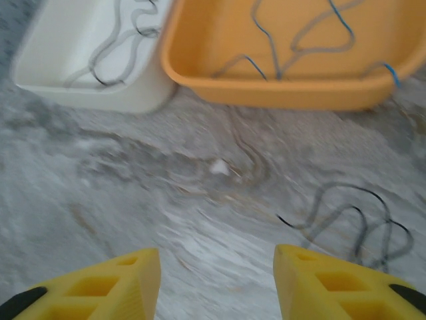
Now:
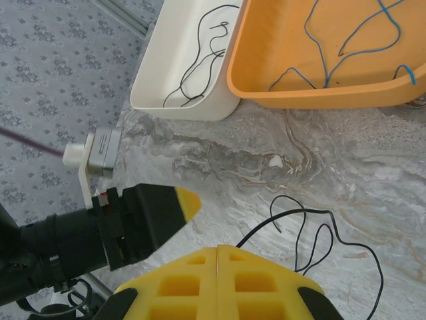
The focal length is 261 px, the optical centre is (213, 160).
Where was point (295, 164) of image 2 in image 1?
[244, 171]
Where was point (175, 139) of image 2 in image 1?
[82, 134]
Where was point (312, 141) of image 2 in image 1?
[263, 144]
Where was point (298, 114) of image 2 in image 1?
[245, 112]
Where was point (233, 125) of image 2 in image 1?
[163, 120]
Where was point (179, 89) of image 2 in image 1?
[89, 71]
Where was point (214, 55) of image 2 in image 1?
[138, 32]
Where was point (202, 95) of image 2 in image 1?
[122, 81]
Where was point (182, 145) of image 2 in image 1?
[91, 142]
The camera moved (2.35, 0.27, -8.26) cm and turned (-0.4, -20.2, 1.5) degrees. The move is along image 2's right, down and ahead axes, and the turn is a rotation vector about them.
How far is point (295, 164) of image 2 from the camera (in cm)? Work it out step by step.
Match in image 1: (244, 171)
Lens distortion: small
With the camera's turn undone = (244, 171) rotated by (0.4, 20.2, -1.5) degrees = (346, 168)
Disparity in x = 346 - 295 = 51 px
Pixels from centre = 346 - 213 = 133 px
Depth = (focal length * move right - pixels from centre * move ahead) / disparity = (261 * 2.35 - 133 * (-8.26)) / 51 = (613.35 - (-1098.58)) / 51 = 1711.93 / 51 = 33.6 cm
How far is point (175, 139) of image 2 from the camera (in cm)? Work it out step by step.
Match in image 1: (82, 134)
Lens distortion: small
With the camera's turn undone = (82, 134) rotated by (0.4, 20.2, -1.5) degrees = (183, 137)
Disparity in x = 183 - 175 = 8 px, too small to triangulate
Estimated depth ≈ 52.9 cm
